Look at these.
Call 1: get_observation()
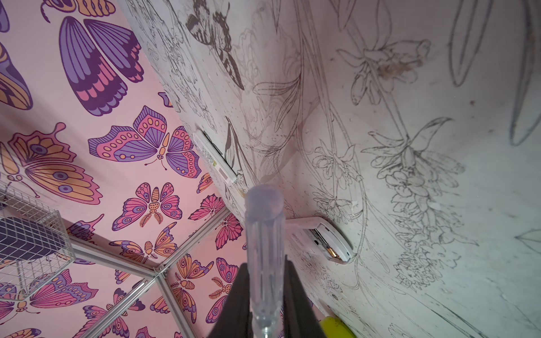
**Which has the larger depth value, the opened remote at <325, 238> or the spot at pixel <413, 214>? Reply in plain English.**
The opened remote at <325, 238>, by depth.

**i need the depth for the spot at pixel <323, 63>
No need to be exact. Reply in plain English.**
Its depth is about 4 inches.

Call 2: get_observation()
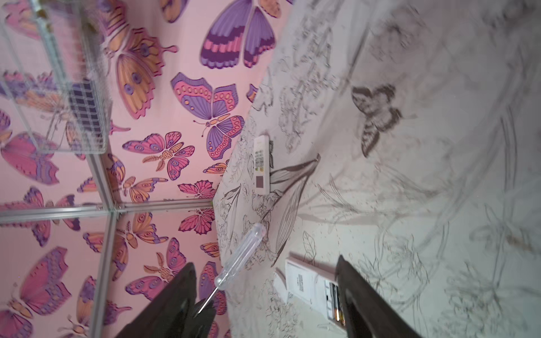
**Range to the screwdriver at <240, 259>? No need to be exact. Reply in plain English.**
Around 8 inches.

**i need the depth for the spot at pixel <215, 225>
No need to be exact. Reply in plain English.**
That's 36 inches.

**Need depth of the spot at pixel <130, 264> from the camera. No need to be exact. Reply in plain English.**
That's 28 inches.

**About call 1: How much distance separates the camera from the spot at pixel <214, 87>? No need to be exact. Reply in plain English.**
That's 9 inches.

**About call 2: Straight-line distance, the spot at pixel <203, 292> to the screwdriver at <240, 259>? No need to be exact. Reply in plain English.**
Looks like 27 inches.

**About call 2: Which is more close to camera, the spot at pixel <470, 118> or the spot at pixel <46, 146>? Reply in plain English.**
The spot at pixel <470, 118> is closer.

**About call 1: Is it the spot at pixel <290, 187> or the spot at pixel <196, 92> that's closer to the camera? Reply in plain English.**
The spot at pixel <290, 187> is closer to the camera.

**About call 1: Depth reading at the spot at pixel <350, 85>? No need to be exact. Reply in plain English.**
4 inches.

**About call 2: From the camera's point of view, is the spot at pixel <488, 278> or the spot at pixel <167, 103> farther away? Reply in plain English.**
I'd go with the spot at pixel <167, 103>.

